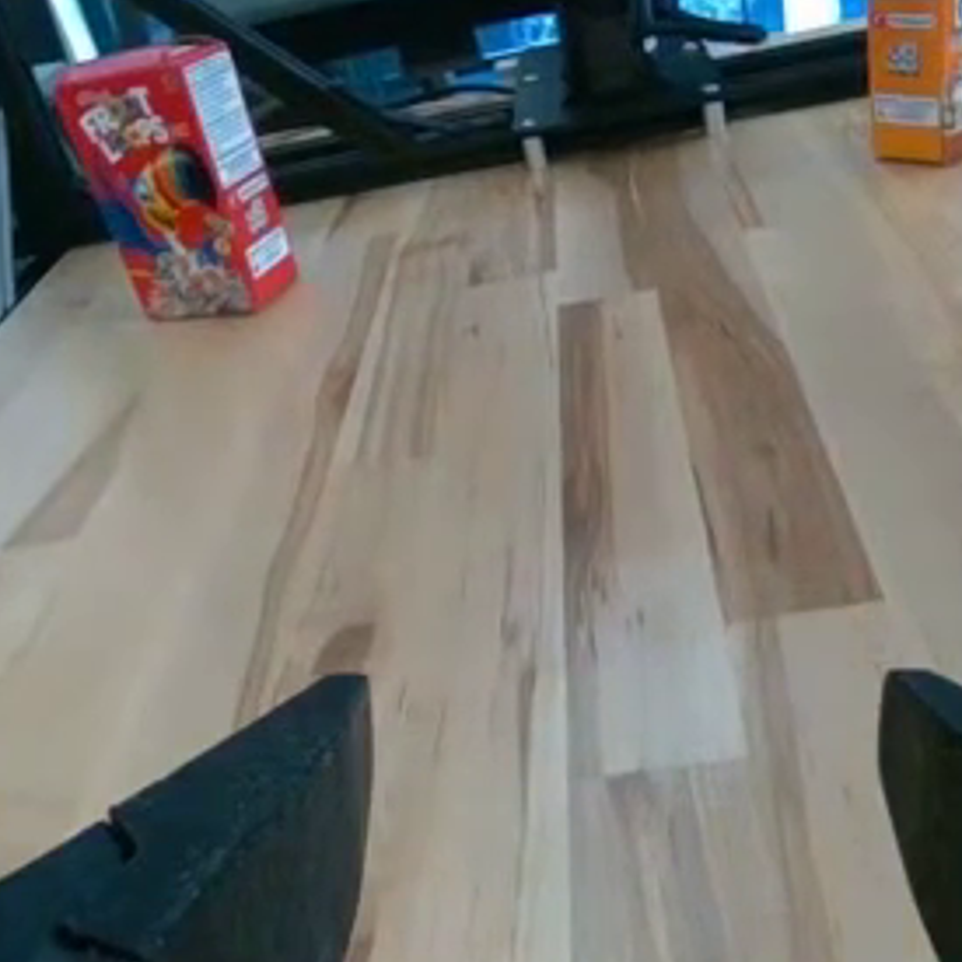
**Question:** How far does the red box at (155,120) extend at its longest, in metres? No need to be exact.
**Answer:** Around 0.12 metres

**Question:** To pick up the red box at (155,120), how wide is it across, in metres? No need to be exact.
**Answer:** Around 0.08 metres

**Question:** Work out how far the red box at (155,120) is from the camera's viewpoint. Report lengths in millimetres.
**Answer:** Around 526 millimetres

